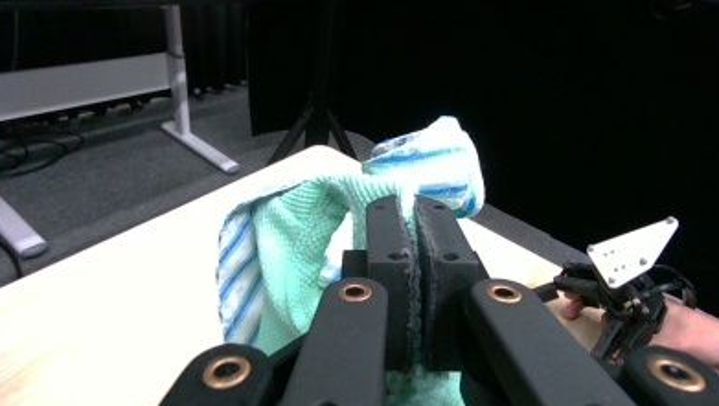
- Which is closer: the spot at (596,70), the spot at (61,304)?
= spot at (61,304)
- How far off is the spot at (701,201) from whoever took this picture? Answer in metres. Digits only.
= 0.96
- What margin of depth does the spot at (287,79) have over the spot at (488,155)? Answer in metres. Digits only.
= 0.35
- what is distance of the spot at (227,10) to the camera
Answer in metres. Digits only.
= 2.14
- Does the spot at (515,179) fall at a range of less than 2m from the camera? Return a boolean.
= true
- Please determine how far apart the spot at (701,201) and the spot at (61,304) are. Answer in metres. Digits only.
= 1.28
